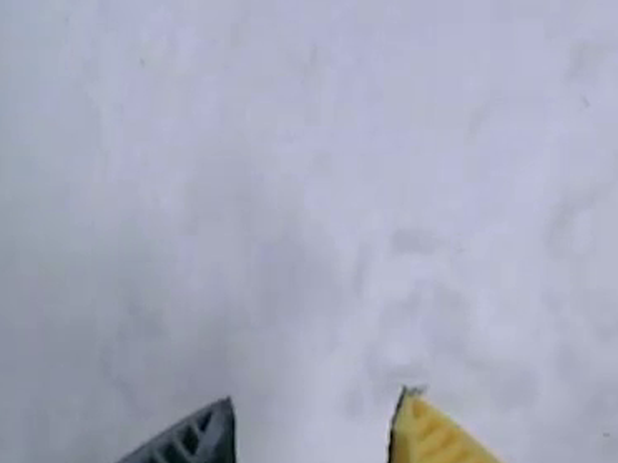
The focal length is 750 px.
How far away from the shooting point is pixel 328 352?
0.164 metres

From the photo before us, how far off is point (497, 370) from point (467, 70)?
0.067 m

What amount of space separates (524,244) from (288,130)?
5.8cm

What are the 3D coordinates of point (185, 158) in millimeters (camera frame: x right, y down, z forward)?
(-28, -16, 170)

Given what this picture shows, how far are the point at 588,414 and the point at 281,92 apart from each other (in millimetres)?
97

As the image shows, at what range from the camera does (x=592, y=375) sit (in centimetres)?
16.4

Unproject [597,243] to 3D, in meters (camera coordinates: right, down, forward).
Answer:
(0.062, 0.003, 0.169)

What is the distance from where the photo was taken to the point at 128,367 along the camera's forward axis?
0.162 meters

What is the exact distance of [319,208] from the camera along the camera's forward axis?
0.553 feet

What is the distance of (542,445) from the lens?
0.162 metres

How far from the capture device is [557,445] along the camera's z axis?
0.530 feet

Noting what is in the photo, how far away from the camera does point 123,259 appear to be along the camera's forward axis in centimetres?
16.6

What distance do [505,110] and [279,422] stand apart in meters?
0.085

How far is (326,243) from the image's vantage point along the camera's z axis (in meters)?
0.167

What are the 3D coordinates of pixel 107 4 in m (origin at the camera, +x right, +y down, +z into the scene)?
(-0.047, -0.053, 0.178)

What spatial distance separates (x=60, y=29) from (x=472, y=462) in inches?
5.24

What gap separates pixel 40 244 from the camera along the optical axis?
16.7cm

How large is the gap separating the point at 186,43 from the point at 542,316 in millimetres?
100
